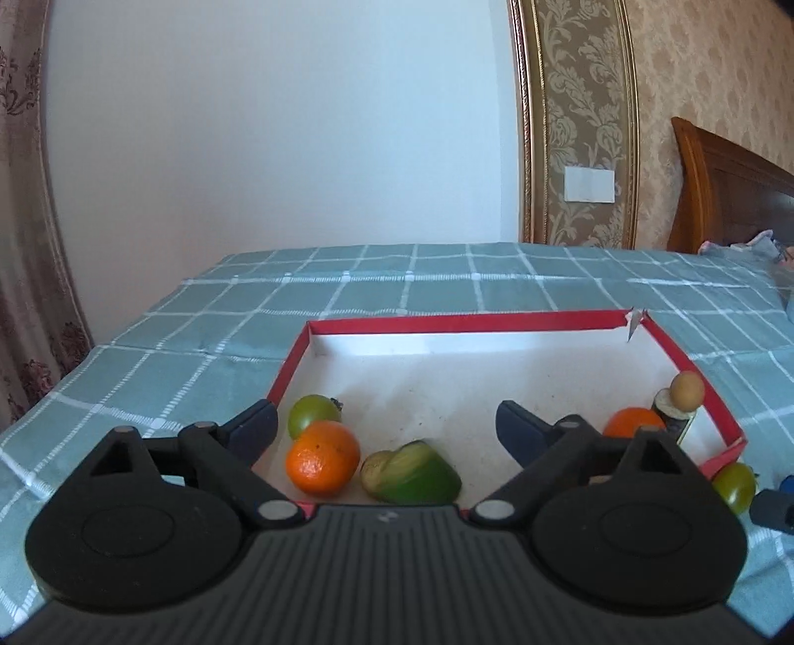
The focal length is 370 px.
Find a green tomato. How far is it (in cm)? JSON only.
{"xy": [312, 408], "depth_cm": 21.9}
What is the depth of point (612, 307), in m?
0.392
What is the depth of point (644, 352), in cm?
28.5
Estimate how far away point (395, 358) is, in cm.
31.6
